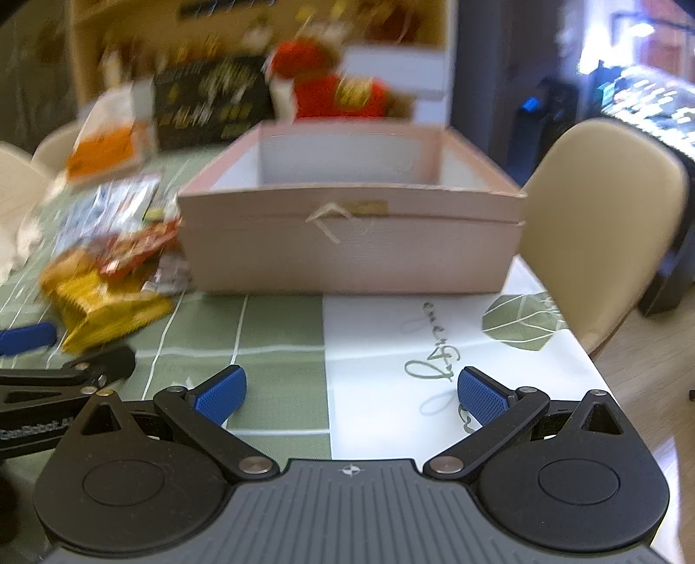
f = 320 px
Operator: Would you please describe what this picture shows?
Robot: A gripper with black and blue fingers faces a table with a green and white covering, which holds an open pinkish box and some wrapped snacks, with chairs and shelves in the background.
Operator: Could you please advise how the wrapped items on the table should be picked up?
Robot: Gently, without crushing them.
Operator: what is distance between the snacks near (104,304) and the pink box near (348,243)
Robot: 150 millimeters
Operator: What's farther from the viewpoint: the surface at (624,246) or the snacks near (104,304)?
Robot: the surface at (624,246)
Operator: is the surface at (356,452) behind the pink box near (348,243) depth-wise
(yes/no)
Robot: no
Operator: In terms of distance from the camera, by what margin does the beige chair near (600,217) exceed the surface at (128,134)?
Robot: 95 millimeters
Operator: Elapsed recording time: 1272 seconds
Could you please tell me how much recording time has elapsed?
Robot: The elapsed recording time is 1272 seconds.
